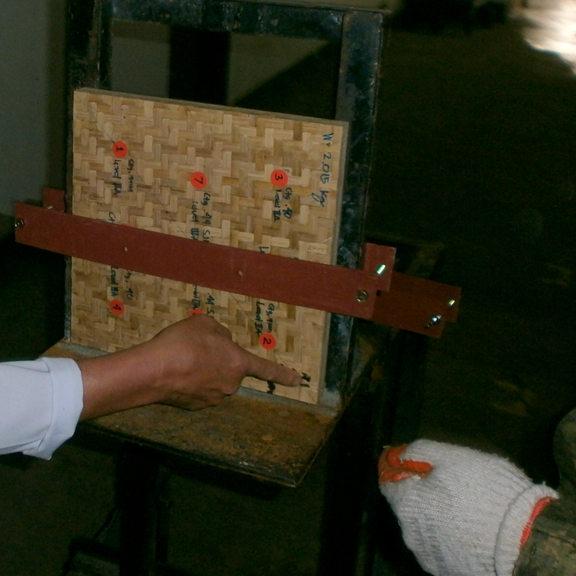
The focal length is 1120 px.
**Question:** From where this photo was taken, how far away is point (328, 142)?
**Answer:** 37.5 in.

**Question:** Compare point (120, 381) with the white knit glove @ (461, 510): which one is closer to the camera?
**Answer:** The white knit glove @ (461, 510).

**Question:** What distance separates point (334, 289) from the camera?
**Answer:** 38.1 in.

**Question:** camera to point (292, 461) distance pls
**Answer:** 37.5 in.

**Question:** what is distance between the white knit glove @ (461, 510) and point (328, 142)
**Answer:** 12.4 in.

